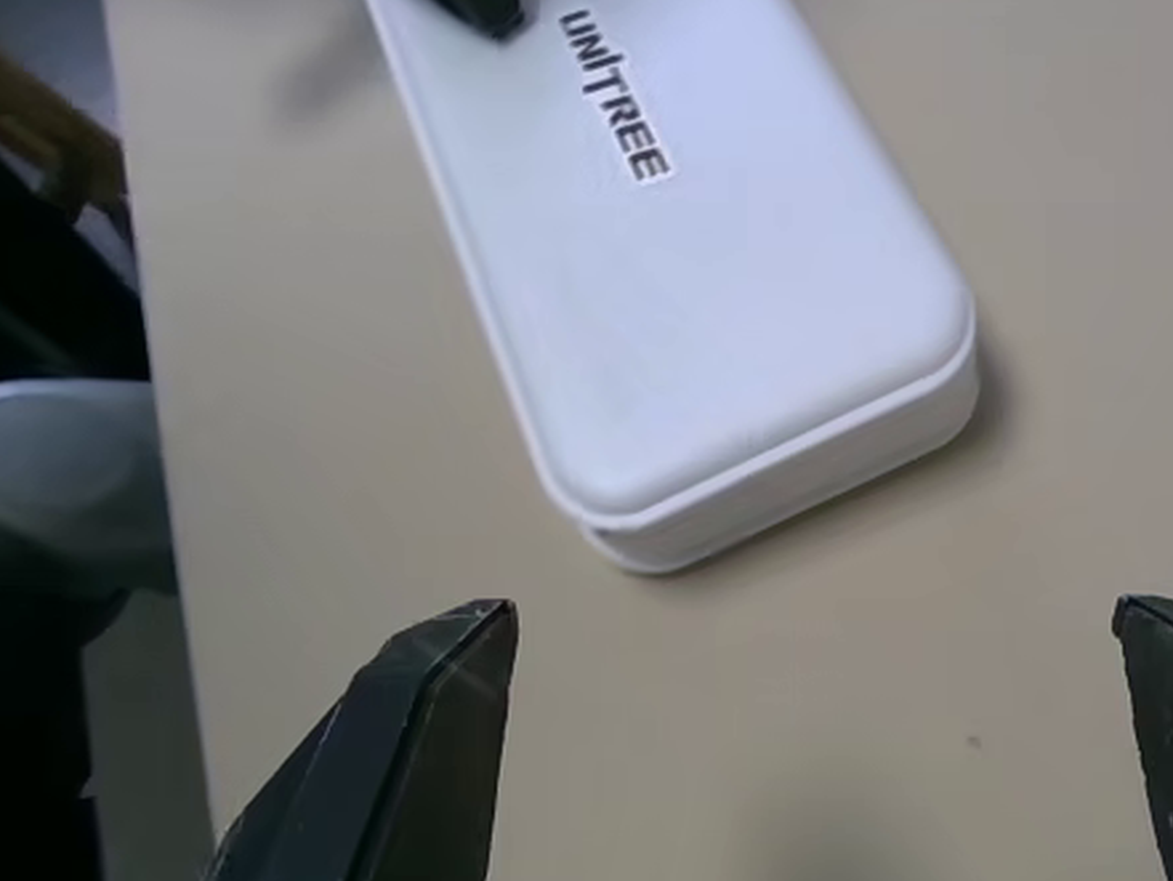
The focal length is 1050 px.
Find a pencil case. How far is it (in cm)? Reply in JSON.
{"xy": [703, 259], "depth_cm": 20.3}
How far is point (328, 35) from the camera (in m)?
0.286
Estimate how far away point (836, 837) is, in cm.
18.2
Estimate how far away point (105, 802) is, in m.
0.401
